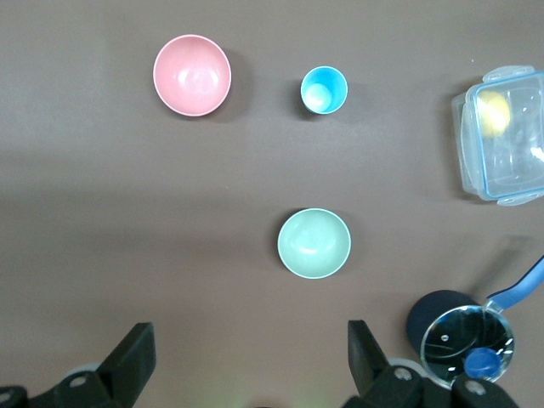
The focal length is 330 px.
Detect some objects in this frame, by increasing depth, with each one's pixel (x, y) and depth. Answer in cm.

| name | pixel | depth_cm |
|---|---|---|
| yellow ball | [494, 112] | 57.0 |
| clear plastic food container | [499, 121] | 57.2 |
| pink bowl | [192, 75] | 59.5 |
| blue cup | [324, 89] | 60.0 |
| mint green bowl | [314, 243] | 64.8 |

